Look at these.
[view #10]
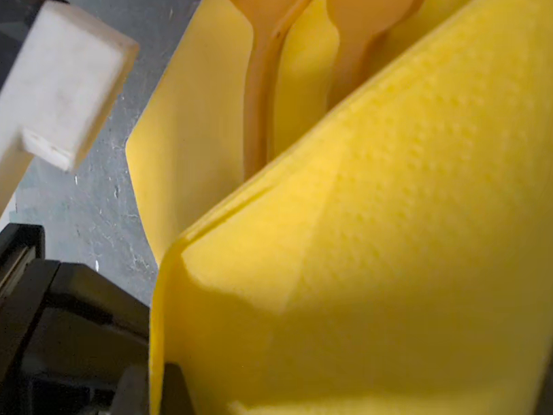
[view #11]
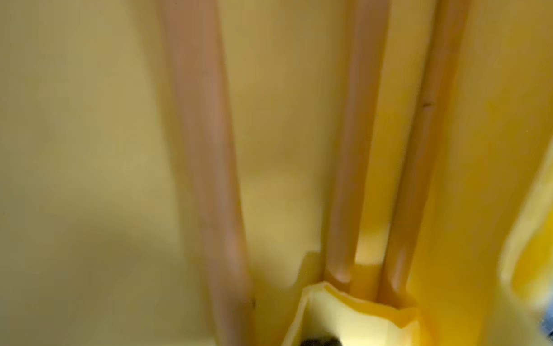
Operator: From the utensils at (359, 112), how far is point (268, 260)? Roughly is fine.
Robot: 4 centimetres.
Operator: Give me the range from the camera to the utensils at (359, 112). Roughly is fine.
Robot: 7 centimetres.
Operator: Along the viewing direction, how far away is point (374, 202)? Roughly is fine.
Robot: 8 centimetres.
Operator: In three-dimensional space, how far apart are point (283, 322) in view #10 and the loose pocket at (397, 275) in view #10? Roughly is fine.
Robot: 2 centimetres.
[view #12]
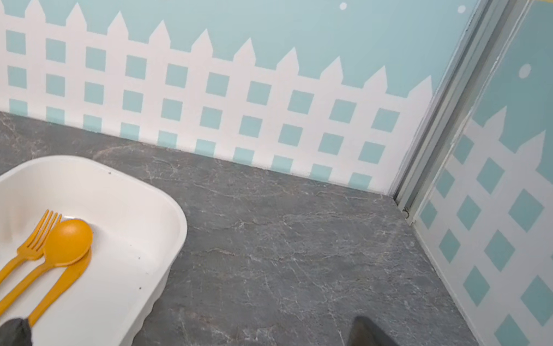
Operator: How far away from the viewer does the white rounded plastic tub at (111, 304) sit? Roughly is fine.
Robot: 29 centimetres.
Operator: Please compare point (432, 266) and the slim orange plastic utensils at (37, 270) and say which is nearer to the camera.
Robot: The slim orange plastic utensils at (37, 270).
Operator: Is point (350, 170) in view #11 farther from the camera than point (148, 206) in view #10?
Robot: No.
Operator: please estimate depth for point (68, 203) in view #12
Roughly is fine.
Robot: 33 centimetres.
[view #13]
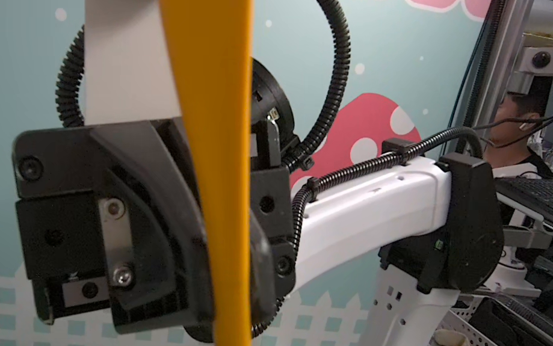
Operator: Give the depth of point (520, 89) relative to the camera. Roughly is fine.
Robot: 72 centimetres.
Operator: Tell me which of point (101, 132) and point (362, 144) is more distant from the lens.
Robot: Point (362, 144).
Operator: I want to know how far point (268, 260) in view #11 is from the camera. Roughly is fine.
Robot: 8 centimetres.
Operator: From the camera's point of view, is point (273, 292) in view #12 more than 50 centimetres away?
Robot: No.
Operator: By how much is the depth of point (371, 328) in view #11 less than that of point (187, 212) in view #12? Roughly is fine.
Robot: 32 centimetres.
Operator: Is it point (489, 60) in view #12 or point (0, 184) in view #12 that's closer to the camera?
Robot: Point (0, 184) in view #12.
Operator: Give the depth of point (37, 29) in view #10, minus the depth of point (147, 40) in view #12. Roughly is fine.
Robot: -39 centimetres.
